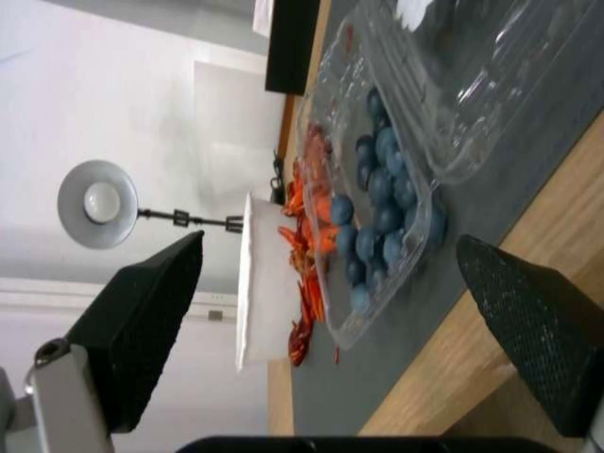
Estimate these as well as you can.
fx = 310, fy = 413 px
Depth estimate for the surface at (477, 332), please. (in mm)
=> 142 millimeters
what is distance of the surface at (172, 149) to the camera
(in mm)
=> 849 millimeters
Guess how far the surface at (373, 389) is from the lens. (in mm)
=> 238 millimeters
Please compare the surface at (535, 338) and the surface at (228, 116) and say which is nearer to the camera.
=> The surface at (535, 338)
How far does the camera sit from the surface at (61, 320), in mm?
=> 879 millimeters
